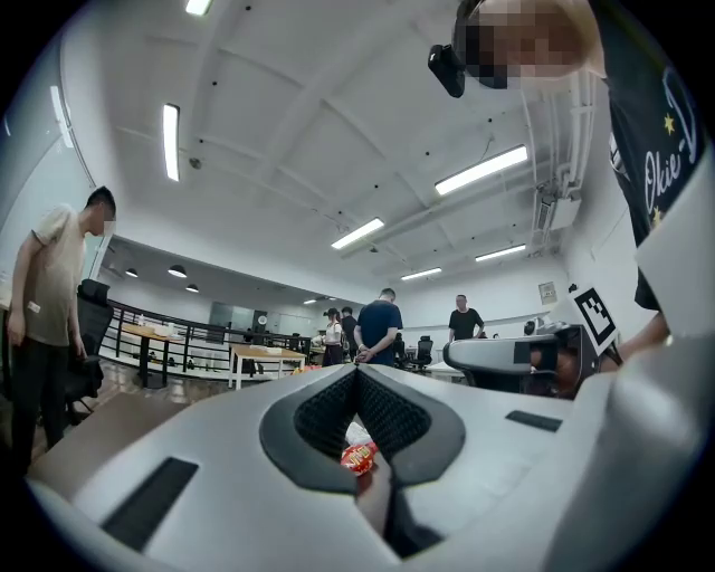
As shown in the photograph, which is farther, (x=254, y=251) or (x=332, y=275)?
(x=332, y=275)

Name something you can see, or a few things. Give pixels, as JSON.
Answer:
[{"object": "lollipop", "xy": [359, 456]}]

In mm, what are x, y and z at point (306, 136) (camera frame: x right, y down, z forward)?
(-715, -2177, 1975)

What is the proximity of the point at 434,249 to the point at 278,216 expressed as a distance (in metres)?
4.049

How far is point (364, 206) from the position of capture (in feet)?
10.641

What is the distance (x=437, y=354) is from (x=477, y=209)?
4.014m

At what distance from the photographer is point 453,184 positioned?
1.682 metres

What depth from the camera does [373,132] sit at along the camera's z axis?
1.878 metres

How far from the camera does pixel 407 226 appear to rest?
3461mm

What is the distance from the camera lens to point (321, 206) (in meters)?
3.308

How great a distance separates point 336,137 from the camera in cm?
199.9

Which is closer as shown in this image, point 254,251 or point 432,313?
point 254,251

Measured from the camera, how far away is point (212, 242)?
2.633 m

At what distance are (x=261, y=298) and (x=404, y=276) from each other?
5.256 meters

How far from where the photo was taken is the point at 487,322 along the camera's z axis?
13.025ft

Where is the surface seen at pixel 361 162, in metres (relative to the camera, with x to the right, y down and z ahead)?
(0.102, -1.951, 2.369)

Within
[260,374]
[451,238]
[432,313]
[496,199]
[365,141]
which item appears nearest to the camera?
[365,141]

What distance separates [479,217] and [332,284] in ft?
12.658
